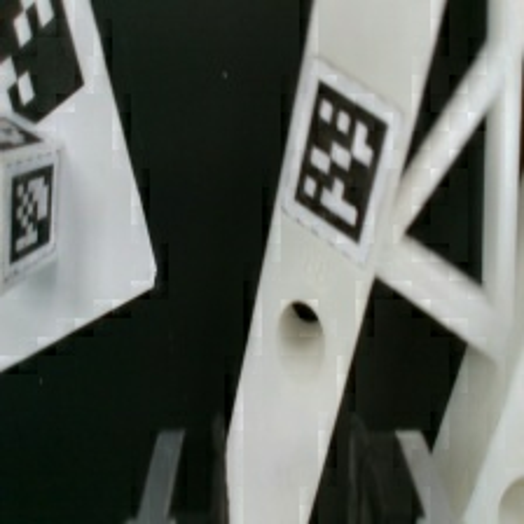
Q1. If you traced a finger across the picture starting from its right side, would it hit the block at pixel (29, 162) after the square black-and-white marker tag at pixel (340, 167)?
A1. yes

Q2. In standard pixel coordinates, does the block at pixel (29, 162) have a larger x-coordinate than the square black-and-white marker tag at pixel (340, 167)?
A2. no

